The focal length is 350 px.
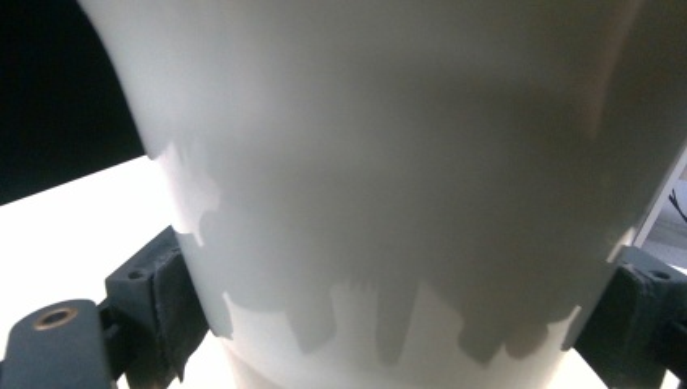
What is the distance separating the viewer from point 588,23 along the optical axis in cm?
3.4

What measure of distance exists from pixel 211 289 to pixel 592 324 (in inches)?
3.08

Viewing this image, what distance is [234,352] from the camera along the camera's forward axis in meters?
0.071

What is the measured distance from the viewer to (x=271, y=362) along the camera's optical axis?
0.214ft

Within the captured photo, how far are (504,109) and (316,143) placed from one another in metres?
0.021

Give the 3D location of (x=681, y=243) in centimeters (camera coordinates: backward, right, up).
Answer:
(-141.3, 137.1, -19.6)

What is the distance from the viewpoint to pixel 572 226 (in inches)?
1.86

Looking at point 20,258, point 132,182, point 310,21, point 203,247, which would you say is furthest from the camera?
point 132,182

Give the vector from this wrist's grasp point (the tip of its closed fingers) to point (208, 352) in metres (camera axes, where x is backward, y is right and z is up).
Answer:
(-0.156, -0.112, -0.112)

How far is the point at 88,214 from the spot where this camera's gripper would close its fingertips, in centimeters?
44.6

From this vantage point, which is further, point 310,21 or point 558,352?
point 558,352

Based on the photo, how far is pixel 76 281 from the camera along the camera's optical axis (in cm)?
33.0

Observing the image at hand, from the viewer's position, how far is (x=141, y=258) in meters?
0.071

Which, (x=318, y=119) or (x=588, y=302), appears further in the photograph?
(x=588, y=302)

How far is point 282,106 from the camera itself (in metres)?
0.040

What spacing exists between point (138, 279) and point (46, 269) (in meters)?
0.381

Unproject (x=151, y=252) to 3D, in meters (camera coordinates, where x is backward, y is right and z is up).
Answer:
(-0.073, -0.040, -0.012)

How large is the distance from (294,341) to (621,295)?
0.063 metres

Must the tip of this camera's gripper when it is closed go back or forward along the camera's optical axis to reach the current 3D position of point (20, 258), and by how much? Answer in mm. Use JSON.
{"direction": "forward", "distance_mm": 243}

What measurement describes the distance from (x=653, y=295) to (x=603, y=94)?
0.047m

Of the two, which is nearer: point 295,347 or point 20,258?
point 295,347

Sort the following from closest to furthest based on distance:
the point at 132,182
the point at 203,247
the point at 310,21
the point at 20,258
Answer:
the point at 310,21, the point at 203,247, the point at 20,258, the point at 132,182

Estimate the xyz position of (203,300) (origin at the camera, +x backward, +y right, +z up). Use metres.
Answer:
(-0.069, -0.027, -0.021)

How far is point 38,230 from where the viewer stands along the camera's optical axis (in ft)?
1.299

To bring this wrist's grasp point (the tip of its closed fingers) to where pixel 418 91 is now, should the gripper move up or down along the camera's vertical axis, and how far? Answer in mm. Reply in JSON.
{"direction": "up", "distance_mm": 19}

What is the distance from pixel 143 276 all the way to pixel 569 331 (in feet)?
0.261

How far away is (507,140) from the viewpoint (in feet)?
0.129
